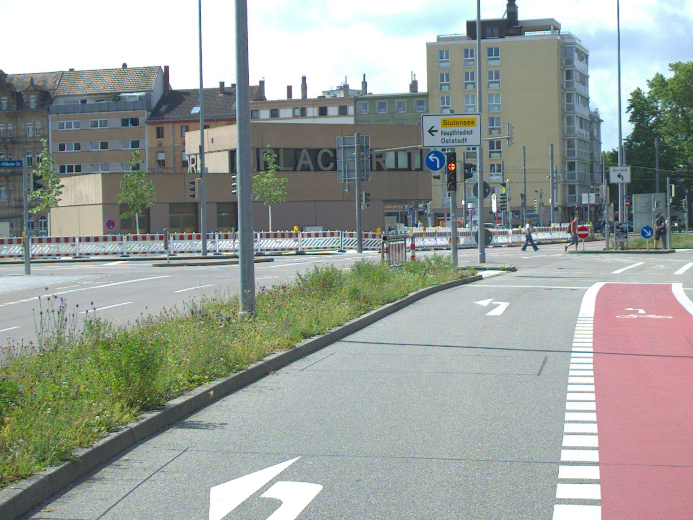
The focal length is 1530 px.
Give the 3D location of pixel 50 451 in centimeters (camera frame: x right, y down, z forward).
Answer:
(-173, 111, 899)

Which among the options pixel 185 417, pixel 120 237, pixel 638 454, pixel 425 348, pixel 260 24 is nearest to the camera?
pixel 638 454

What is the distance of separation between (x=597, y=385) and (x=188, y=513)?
729 centimetres

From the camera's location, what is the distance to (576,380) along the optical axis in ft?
49.5

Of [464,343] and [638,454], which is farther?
[464,343]

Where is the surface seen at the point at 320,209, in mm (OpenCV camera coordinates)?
(-1324, -2635, 79780)

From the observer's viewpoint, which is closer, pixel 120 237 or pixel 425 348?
pixel 425 348

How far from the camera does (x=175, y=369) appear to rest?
11773mm

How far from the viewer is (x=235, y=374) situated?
46.2ft

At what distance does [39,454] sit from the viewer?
29.4 feet

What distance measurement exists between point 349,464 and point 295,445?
2.59 ft

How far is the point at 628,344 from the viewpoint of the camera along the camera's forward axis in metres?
19.1

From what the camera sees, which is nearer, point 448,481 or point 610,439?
point 448,481

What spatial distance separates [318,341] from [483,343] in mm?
2399

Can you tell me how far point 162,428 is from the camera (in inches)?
433

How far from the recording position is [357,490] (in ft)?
29.2

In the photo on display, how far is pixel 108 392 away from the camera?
11.9m

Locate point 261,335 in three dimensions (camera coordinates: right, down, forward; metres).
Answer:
(-0.91, 0.81, 16.55)

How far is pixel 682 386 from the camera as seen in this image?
575 inches

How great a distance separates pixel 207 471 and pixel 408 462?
1329mm

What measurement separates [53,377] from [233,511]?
388cm

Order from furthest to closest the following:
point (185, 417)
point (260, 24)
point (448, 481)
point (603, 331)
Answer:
point (603, 331) → point (260, 24) → point (185, 417) → point (448, 481)

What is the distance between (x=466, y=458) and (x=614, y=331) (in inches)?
463
